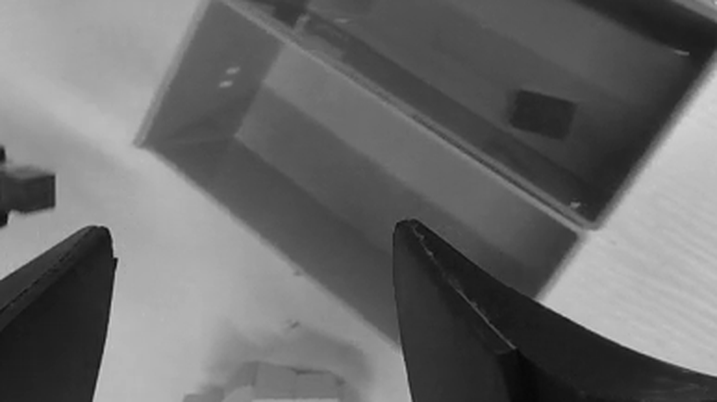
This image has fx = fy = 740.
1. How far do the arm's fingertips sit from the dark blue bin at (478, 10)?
19.9 centimetres
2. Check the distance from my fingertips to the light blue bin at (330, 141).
20.0 centimetres
